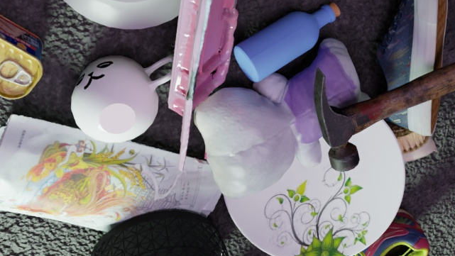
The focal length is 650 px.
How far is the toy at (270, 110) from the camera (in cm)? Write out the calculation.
Edges: (205, 157), (359, 82)
True size ≈ 19.8 cm
Apparent size = √((359 − 205)² + (157 − 82)²) = 171 px
Distance = focal length × true size / apparent size = 650 × 19.8 / 171 = 75.3 cm
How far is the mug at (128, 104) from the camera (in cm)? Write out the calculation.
Edges: (70, 99), (159, 99)
True size ≈ 9.5 cm
Apparent size = 159 − 70 = 89 px
Distance = focal length × true size / apparent size = 650 × 9.5 / 89 = 69.4 cm
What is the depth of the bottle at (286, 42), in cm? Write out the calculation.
Edges: (240, 68), (337, 9)
True size ≈ 13.0 cm
Apparent size = √((337 − 240)² + (68 − 9)²) = 114 px
Distance = focal length × true size / apparent size = 650 × 13.0 / 114 = 74.1 cm
